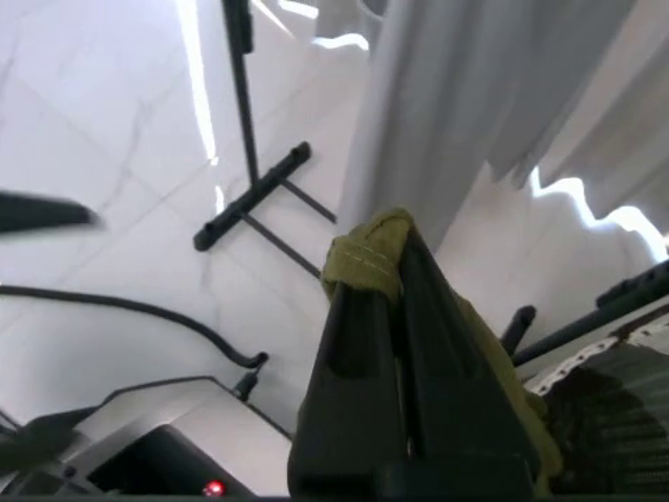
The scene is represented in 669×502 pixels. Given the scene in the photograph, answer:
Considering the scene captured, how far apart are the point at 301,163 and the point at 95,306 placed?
613 mm

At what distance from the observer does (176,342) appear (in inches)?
39.37

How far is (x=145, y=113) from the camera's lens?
49.76 inches

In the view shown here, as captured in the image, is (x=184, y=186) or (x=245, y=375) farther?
(x=184, y=186)

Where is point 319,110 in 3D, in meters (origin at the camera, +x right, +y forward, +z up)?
(-0.043, 1.324, 0.411)

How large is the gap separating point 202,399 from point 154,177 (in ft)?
2.18

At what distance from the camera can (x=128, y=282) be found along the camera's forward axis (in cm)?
105.1

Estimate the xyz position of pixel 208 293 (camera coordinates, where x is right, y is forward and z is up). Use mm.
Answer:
(-294, 1060, -98)

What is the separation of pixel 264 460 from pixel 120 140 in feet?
3.07

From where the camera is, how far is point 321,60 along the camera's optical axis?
140.7cm

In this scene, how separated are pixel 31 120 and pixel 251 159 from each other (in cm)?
66.6

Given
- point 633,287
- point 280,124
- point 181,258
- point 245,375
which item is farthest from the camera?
point 280,124

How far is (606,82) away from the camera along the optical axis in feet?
3.24

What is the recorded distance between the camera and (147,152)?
1.21m

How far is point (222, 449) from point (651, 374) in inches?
30.02

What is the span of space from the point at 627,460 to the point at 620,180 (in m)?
0.66

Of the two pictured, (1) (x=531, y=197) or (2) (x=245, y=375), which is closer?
(2) (x=245, y=375)

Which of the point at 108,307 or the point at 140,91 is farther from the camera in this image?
the point at 140,91

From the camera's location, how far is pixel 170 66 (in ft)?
4.41

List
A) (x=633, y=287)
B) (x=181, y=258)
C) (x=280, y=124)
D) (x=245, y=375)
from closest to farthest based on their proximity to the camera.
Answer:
(x=633, y=287) → (x=245, y=375) → (x=181, y=258) → (x=280, y=124)

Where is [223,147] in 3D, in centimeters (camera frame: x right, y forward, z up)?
(-30.2, 123.9, 28.4)

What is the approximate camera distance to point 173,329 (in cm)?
101.2

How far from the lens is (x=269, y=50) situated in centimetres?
140.5
